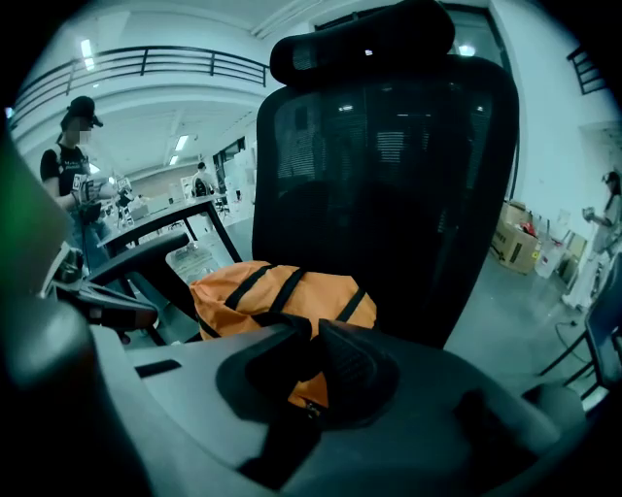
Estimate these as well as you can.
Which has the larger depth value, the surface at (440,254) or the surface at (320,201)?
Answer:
the surface at (320,201)
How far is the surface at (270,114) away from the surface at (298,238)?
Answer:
307 mm
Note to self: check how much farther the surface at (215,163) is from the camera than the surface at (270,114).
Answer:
5017 mm
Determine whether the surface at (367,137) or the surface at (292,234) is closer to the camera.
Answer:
the surface at (367,137)
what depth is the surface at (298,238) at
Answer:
290 mm
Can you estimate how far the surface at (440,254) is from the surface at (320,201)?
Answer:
202 mm
